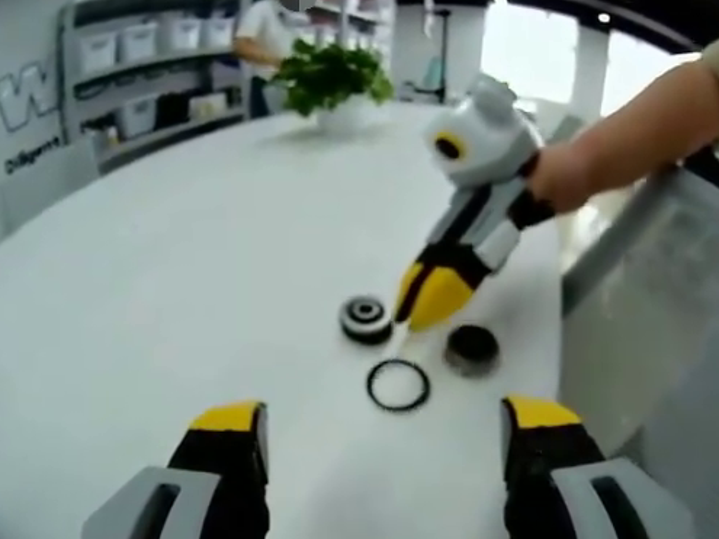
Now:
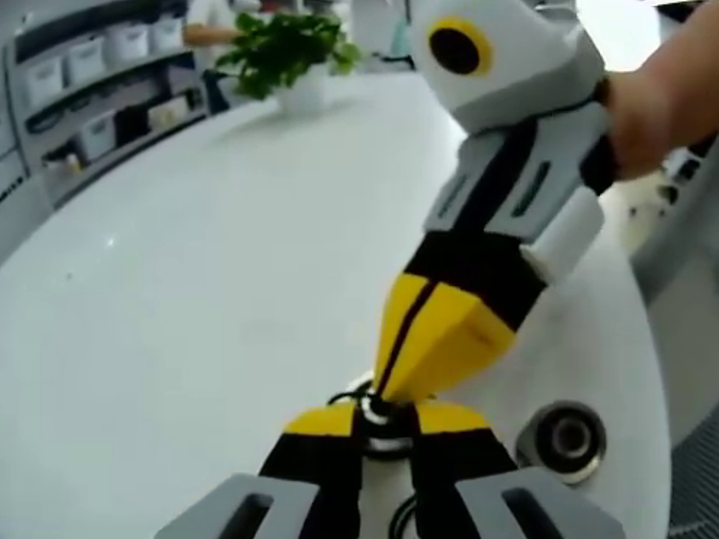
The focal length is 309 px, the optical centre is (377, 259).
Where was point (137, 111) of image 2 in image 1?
[179, 98]
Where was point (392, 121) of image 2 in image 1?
[411, 153]
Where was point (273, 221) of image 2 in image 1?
[314, 214]
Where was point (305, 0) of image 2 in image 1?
[350, 19]
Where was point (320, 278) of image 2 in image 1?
[344, 251]
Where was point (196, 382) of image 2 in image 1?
[257, 297]
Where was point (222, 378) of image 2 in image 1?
[276, 295]
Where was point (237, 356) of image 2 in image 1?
[287, 285]
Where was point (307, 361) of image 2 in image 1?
[331, 291]
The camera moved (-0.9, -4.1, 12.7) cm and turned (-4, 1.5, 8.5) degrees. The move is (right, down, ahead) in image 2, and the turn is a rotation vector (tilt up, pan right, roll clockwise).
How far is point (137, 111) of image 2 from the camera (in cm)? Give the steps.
In image 1: (179, 98)
Lens distortion: too large to triangulate
Depth ≈ 148.2 cm
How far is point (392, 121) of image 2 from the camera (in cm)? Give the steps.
In image 1: (411, 153)
Lens distortion: too large to triangulate
Depth ≈ 56.3 cm
